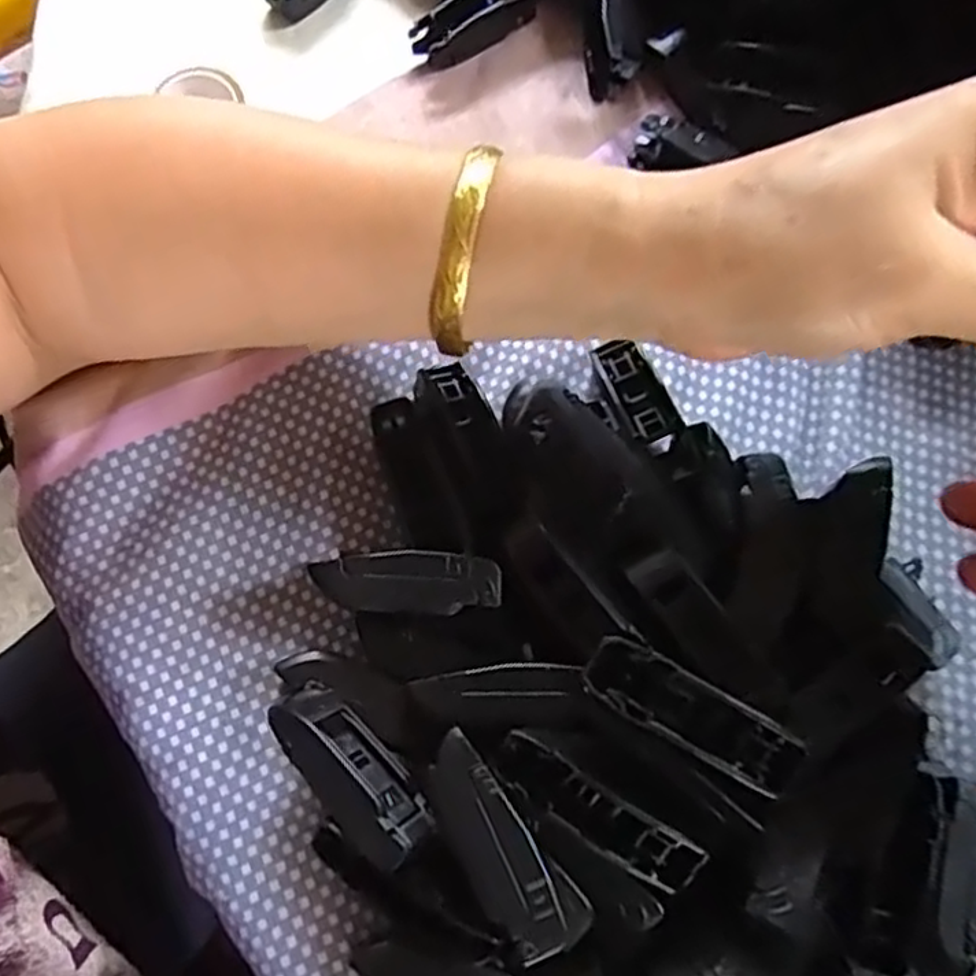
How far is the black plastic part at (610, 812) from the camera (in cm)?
21.6
